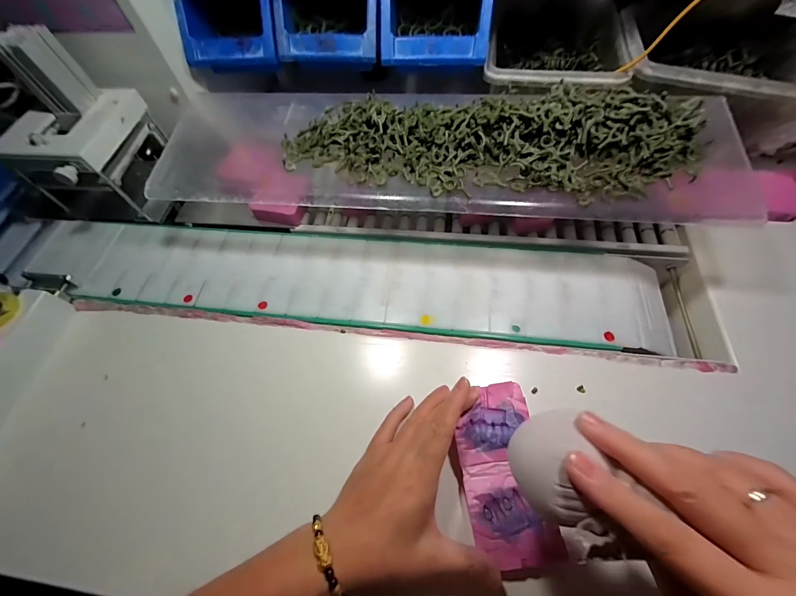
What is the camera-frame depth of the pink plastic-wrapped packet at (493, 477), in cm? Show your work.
Edges: (480, 387), (531, 572)
Actual span parallel to the image plane: about 16.5 cm
Apparent span = sqrt((531 - 480)^2 + (572 - 387)^2) = 192 px
Focal length: about 340 px
Distance from the camera = focal length * actual span / apparent span = 340 * 16.5 / 192 = 29.2 cm
